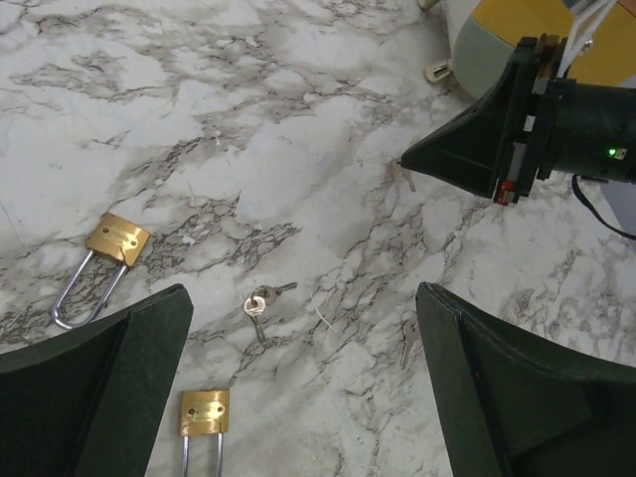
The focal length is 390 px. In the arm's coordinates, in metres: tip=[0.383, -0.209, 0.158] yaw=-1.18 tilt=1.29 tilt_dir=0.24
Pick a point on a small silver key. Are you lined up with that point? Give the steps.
Small silver key: pixel (409, 328)
Going straight down, the gripper lands at: (212, 339)
Offset right in the image: about 0.174 m
Offset up in the image: about 0.020 m
Image right, in the arm's axes = (cos(yaw), sin(yaw)) = (cos(-1.18), sin(-1.18)) = (0.381, -0.925)
Image up, in the arm's axes = (-sin(yaw), cos(yaw)) = (0.925, 0.381)
Move = offset right * image right + offset up * image up = 0.174 * (0.381, -0.925) + 0.020 * (0.925, 0.381) = (0.085, -0.153) m
Goal = tip + move = (0.383, -0.209) + (0.085, -0.153) = (0.468, -0.362) m
Length of the move = sqrt(0.085^2 + (-0.153)^2) = 0.175 m
Lined up (within 0.02 m)? 0.175 >= 0.02, so no
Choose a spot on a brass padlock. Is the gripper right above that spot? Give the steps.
Brass padlock: pixel (117, 238)
Going straight down, the gripper lands at: (212, 339)
Offset right in the image: about -0.069 m
Offset up in the image: about 0.055 m
Image right, in the arm's axes = (cos(yaw), sin(yaw)) = (cos(-1.18), sin(-1.18)) = (0.381, -0.925)
Image up, in the arm's axes = (-sin(yaw), cos(yaw)) = (0.925, 0.381)
Move = offset right * image right + offset up * image up = -0.069 * (0.381, -0.925) + 0.055 * (0.925, 0.381) = (0.025, 0.085) m
Goal = tip + move = (0.383, -0.209) + (0.025, 0.085) = (0.408, -0.124) m
Length of the move = sqrt(0.025^2 + 0.085^2) = 0.089 m
Lined up (within 0.02 m)? 0.089 >= 0.02, so no
